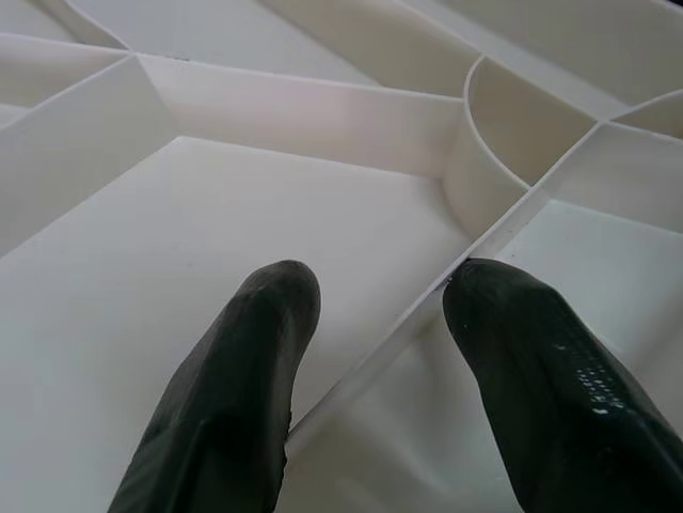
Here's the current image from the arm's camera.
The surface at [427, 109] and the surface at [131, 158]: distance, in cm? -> 11.2
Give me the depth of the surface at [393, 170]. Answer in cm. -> 15.7
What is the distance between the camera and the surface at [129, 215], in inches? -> 6.2
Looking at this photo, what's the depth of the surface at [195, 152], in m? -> 0.172
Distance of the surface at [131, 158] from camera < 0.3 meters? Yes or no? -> yes
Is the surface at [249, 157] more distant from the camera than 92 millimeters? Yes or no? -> yes
